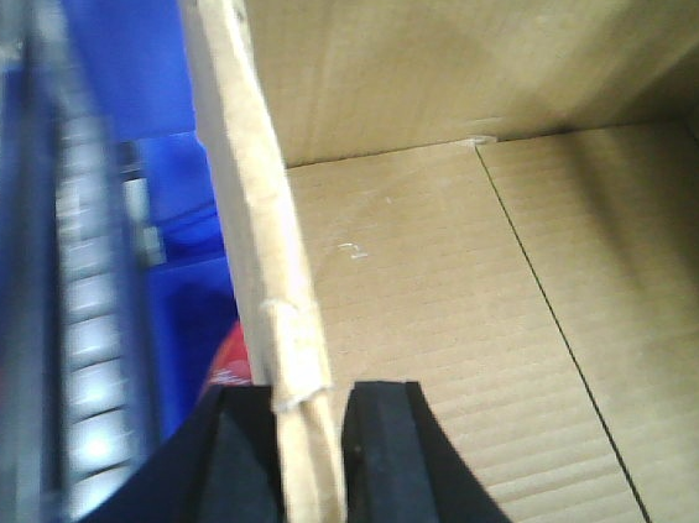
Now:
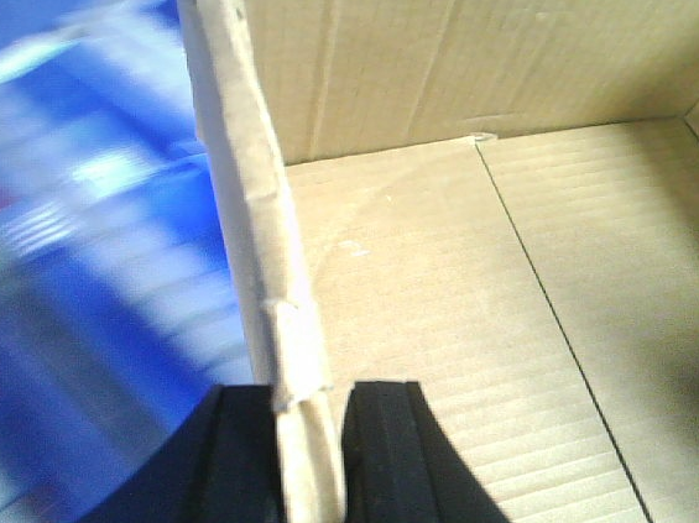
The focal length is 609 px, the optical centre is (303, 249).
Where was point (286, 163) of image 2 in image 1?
[286, 165]
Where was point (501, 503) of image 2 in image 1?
[502, 506]
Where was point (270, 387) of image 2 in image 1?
on the gripper
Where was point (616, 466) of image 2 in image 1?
[616, 469]
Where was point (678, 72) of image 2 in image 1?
[677, 76]
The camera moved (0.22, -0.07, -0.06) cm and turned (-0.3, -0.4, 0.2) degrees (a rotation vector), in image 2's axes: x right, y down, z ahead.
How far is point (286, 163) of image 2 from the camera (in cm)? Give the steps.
Match in image 1: (286, 165)
Lens distortion: small
Corrected for the turn = (286, 165) rotated by (0.3, 0.4, -0.2) degrees = (290, 162)
Parallax in x = 290 − 286 = 4 px, too small to triangulate
Depth ≈ 34.4 cm
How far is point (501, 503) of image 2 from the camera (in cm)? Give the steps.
Match in image 1: (502, 506)
Lens distortion: small
Corrected for the turn = (502, 506) rotated by (0.3, 0.4, -0.2) degrees = (507, 502)
Parallax in x = 507 − 501 = 6 px, too small to triangulate
Depth ≈ 26.0 cm
